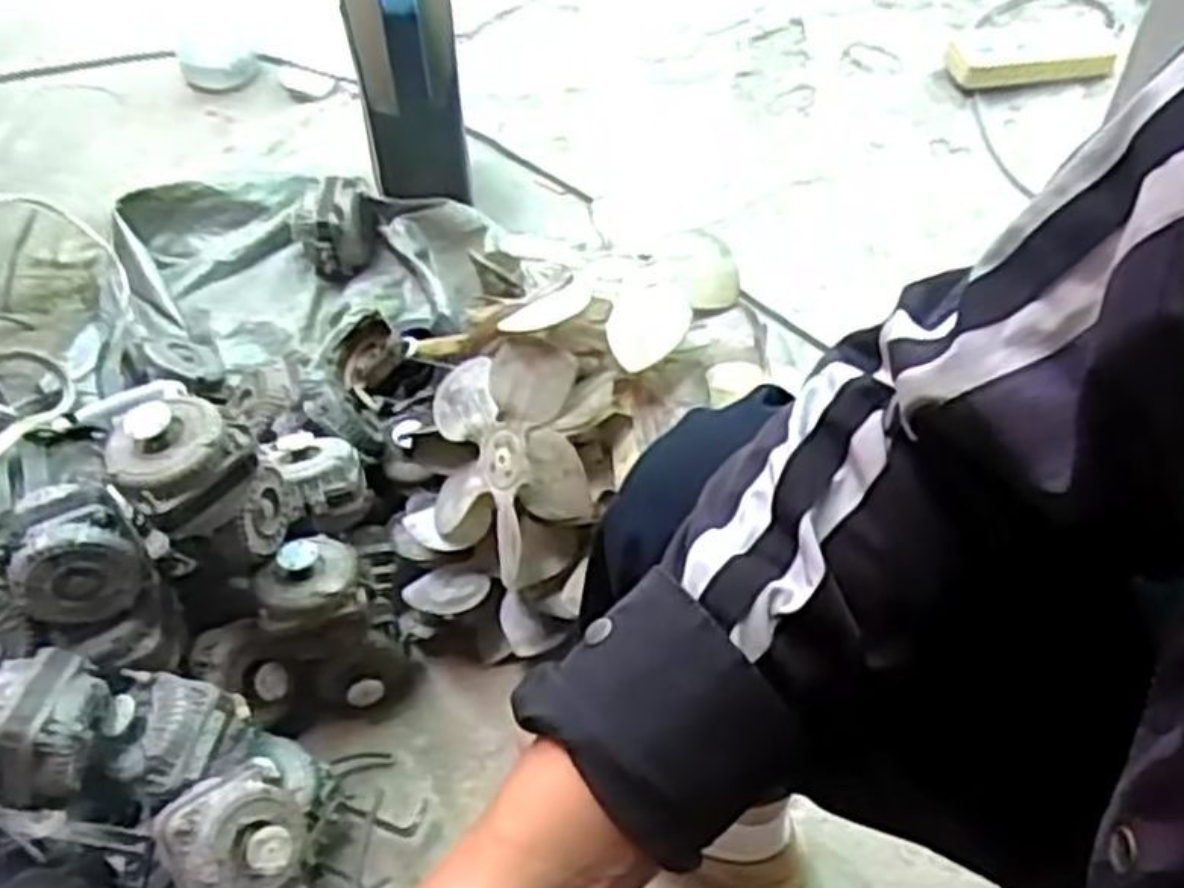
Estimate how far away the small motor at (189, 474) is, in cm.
69.3
